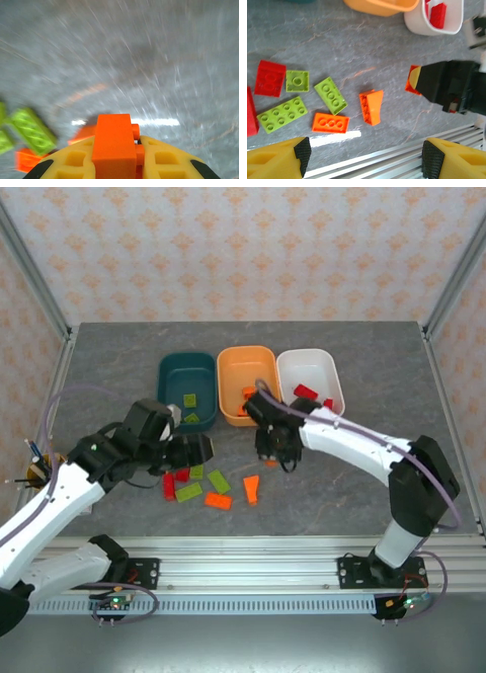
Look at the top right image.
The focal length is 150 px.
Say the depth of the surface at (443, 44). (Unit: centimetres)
45.2
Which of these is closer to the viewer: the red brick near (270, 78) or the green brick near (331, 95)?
red brick
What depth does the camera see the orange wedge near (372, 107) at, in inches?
11.2
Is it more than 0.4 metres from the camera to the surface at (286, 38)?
no
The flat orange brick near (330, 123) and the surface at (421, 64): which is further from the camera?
surface at (421, 64)
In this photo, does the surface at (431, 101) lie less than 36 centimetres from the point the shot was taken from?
yes
